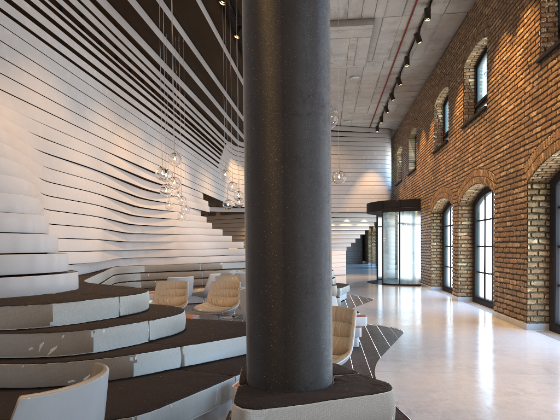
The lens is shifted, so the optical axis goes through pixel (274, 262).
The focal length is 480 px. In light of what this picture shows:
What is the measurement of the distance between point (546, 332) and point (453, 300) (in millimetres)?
4159

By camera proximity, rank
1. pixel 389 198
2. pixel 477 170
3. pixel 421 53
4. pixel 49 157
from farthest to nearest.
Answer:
1. pixel 389 198
2. pixel 421 53
3. pixel 477 170
4. pixel 49 157

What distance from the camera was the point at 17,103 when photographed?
561cm

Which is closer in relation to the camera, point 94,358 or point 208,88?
point 94,358

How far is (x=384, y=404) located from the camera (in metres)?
1.93

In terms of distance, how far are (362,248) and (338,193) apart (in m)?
20.1

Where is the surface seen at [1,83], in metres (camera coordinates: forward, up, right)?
(5.32, 1.97, -3.01)

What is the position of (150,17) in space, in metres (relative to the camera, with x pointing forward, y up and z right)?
(8.97, 4.56, -2.31)

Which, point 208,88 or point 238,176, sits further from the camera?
point 238,176

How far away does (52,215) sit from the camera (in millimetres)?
6286

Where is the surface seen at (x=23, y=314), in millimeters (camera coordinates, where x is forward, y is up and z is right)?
(3361, -366, -1751)

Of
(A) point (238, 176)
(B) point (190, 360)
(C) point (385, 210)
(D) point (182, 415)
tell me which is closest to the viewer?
(D) point (182, 415)

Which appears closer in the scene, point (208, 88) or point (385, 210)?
point (208, 88)

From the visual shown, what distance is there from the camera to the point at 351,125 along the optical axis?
19388 millimetres

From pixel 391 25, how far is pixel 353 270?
1610 cm

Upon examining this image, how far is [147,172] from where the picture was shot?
32.3ft

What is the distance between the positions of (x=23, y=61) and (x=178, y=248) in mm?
6225

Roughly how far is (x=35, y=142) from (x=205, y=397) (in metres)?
4.36

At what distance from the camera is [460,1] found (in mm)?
9620

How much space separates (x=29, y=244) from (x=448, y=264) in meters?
11.5

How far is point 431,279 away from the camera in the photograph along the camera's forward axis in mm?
13878

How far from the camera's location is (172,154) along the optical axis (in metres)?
6.07

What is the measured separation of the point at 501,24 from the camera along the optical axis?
8.20 m
